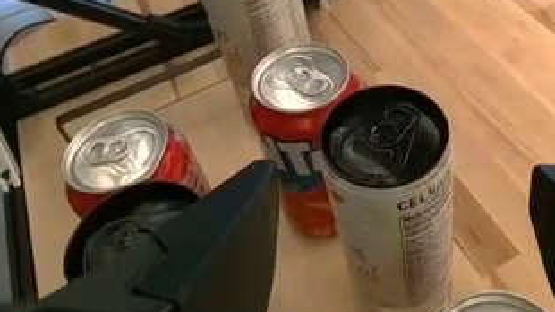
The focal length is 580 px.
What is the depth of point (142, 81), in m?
0.74
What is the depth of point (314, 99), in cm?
31.0
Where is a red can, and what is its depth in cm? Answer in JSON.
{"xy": [305, 78], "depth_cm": 32.3}
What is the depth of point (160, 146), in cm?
29.9
